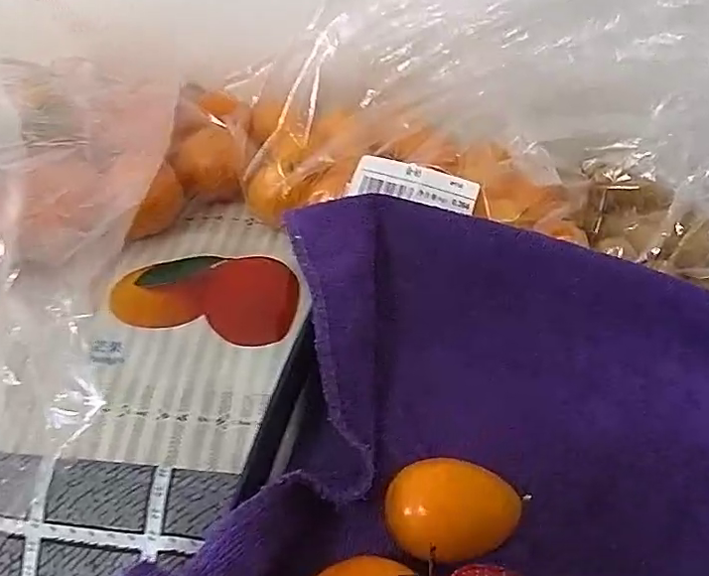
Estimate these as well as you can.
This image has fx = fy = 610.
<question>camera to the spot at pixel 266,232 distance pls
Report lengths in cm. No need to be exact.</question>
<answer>About 30 cm</answer>
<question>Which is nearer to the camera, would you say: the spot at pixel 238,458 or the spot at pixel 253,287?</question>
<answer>The spot at pixel 238,458</answer>
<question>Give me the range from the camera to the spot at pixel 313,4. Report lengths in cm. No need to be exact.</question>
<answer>About 31 cm</answer>
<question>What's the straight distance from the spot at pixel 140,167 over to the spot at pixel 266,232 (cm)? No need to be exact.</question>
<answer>About 8 cm</answer>
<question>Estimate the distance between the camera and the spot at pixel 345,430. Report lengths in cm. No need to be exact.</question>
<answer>About 19 cm</answer>
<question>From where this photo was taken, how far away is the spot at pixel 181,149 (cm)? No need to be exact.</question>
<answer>About 30 cm</answer>
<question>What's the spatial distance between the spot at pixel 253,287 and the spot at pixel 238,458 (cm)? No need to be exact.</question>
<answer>About 8 cm</answer>
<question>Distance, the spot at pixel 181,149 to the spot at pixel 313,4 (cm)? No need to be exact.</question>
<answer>About 11 cm</answer>
